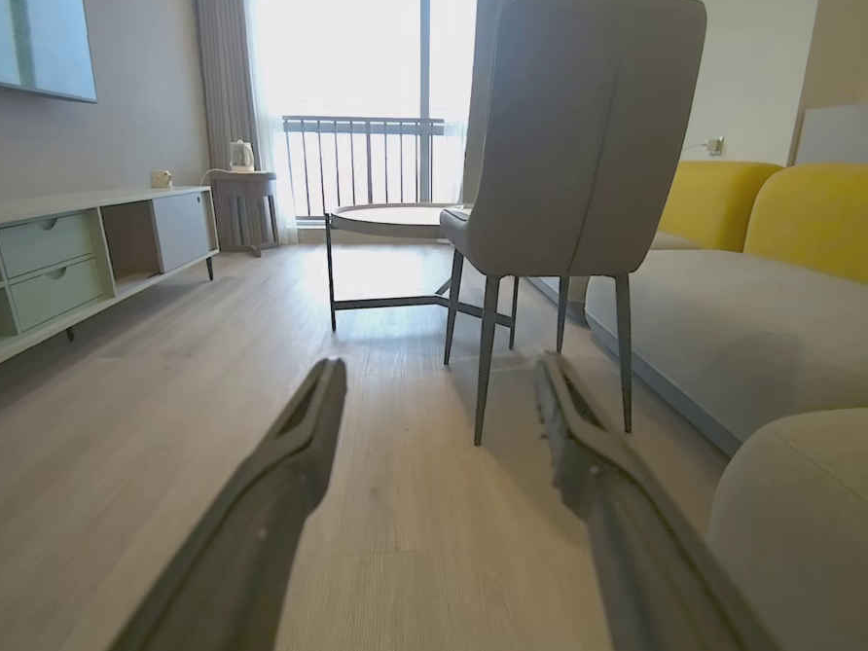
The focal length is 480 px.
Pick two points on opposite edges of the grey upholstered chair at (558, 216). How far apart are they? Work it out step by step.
True size ≈ 41.6 cm
Edge pixels: (474, 201), (654, 235)
Size in pixels = √((654 - 474)² + (235 - 201)²) = 183 px
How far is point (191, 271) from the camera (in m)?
2.914
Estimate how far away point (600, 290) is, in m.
1.745
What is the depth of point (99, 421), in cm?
123.2
